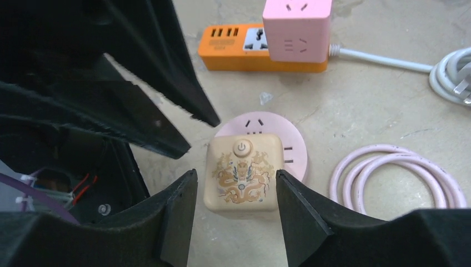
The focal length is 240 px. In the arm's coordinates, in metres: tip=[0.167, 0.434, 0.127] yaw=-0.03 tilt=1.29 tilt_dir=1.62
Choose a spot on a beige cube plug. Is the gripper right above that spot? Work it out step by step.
Beige cube plug: at (244, 157)
Going straight down, the gripper lands at: (244, 187)
Gap right in the image ≈ 0.000 m
Gap up in the image ≈ 0.021 m
Image right, in the arm's axes = (cos(yaw), sin(yaw)) = (cos(-0.03), sin(-0.03)) = (1.000, -0.030)
Image up, in the arm's axes = (-sin(yaw), cos(yaw)) = (0.030, 1.000)
Move = gap right × image right + gap up × image up = 0.000 × (1.000, -0.030) + 0.021 × (0.030, 1.000) = (0.001, 0.021) m
Goal = tip + move = (0.167, 0.434) + (0.001, 0.021) = (0.168, 0.455) m
Length of the move = √(0.001² + 0.021²) = 0.021 m
Lined up (within 0.02 m)? 0.021 ≥ 0.02, so no
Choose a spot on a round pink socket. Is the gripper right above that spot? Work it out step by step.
Round pink socket: at (255, 122)
Going straight down, the gripper lands at: (244, 187)
Gap right in the image ≈ -0.001 m
Gap up in the image ≈ 0.082 m
Image right, in the arm's axes = (cos(yaw), sin(yaw)) = (cos(-0.03), sin(-0.03)) = (1.000, -0.030)
Image up, in the arm's axes = (-sin(yaw), cos(yaw)) = (0.030, 1.000)
Move = gap right × image right + gap up × image up = -0.001 × (1.000, -0.030) + 0.082 × (0.030, 1.000) = (0.001, 0.082) m
Goal = tip + move = (0.167, 0.434) + (0.001, 0.082) = (0.168, 0.516) m
Length of the move = √(0.001² + 0.082²) = 0.082 m
Lined up (within 0.02 m)? 0.082 ≥ 0.02, so no
